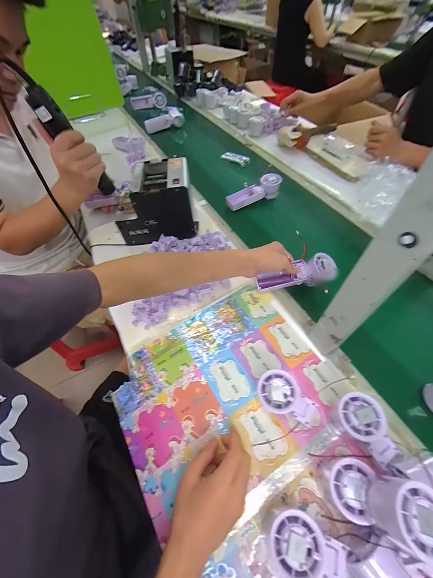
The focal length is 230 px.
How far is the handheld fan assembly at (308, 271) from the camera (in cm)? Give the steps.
Edges: (256, 284), (336, 264)
True size ~ 16.6 cm
Size in pixels = sqrt((336 - 256)**2 + (284 - 264)**2) = 82 px
Distance = focal length * true size / size in pixels = 230 * 16.6 / 82 = 46.6 cm
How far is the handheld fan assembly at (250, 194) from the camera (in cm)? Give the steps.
Edges: (230, 209), (282, 179)
True size ~ 18.4 cm
Size in pixels = sqrt((282 - 230)**2 + (209 - 179)**2) = 60 px
Distance = focal length * true size / size in pixels = 230 * 18.4 / 60 = 70.5 cm
